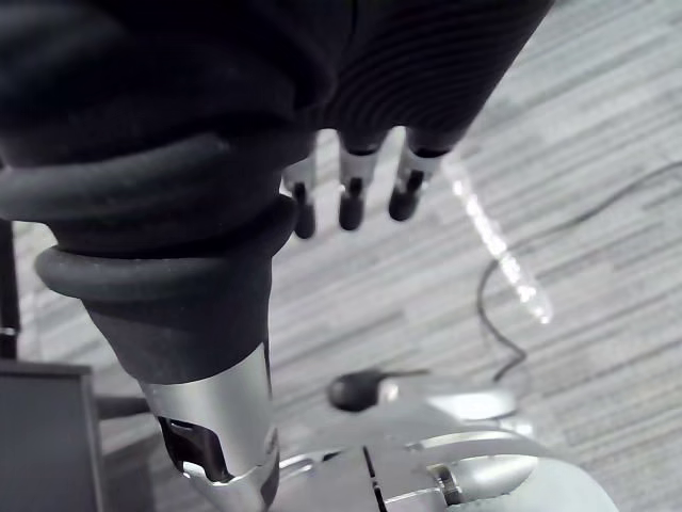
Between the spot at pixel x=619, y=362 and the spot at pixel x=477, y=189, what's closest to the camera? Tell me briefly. The spot at pixel x=619, y=362 sits closer.
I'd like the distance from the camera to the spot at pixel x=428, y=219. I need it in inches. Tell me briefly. That's 25.2 in.
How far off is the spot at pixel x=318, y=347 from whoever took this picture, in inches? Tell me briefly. Its depth is about 24.4 in.
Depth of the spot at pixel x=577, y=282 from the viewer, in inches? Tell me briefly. The spot at pixel x=577, y=282 sits about 21.4 in away.
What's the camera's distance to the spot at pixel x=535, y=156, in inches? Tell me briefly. Somewhere near 24.4 in.
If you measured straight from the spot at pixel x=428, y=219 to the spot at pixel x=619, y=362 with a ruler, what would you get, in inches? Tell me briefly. Close to 14.9 in.
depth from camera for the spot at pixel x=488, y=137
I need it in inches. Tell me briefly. That's 25.8 in.
